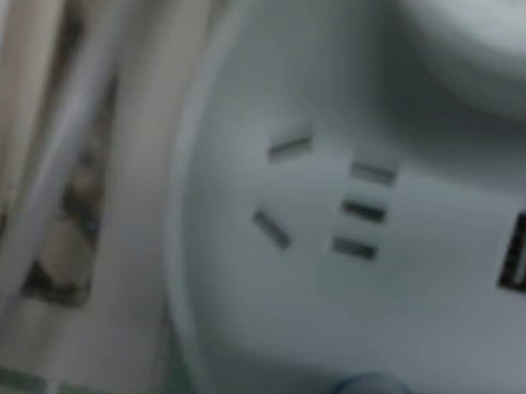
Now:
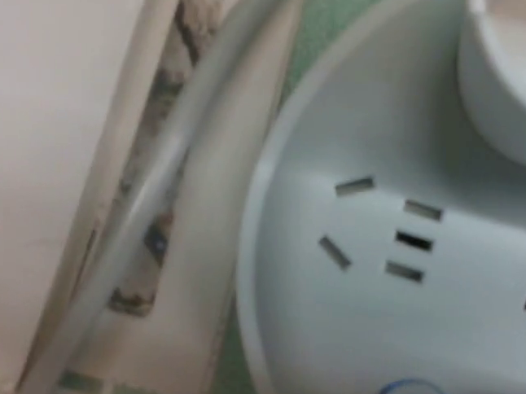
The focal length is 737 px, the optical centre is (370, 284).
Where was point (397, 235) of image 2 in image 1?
[343, 205]
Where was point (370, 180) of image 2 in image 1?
[307, 140]
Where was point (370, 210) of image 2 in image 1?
[310, 176]
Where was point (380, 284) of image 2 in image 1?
[326, 263]
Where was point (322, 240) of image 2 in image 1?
[257, 215]
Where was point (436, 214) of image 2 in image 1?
[388, 177]
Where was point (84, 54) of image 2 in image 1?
out of view
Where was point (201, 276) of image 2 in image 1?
[140, 259]
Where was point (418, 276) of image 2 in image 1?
[370, 252]
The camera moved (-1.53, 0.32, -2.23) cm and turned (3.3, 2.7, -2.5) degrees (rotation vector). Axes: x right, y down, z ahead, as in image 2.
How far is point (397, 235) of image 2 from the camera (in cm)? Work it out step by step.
Match in image 1: (343, 205)
Lens distortion: small
Corrected for the turn = (343, 205) rotated by (-3.3, -2.7, 2.5) degrees = (311, 246)
Shift in x = 311 - 397 = -86 px
Pixels from centre = 311 - 370 = -59 px
Depth = (focal length * move right - pixels from centre * move ahead) / shift = (737 * (-1.53) - (-59) * (-2.23)) / (-86) = (-1127.61 - 131.57) / (-86) = -1259.18 / (-86) = 14.6 cm
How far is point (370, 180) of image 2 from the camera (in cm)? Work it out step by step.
Match in image 1: (307, 140)
Lens distortion: small
Corrected for the turn = (307, 140) rotated by (-3.3, -2.7, 2.5) degrees = (278, 180)
Shift in x = 278 - 370 = -92 px
Pixels from centre = 278 - 370 = -92 px
Depth = (focal length * move right - pixels from centre * move ahead) / shift = (737 * (-1.53) - (-92) * (-2.23)) / (-92) = (-1127.61 - 205.16) / (-92) = -1332.77 / (-92) = 14.5 cm
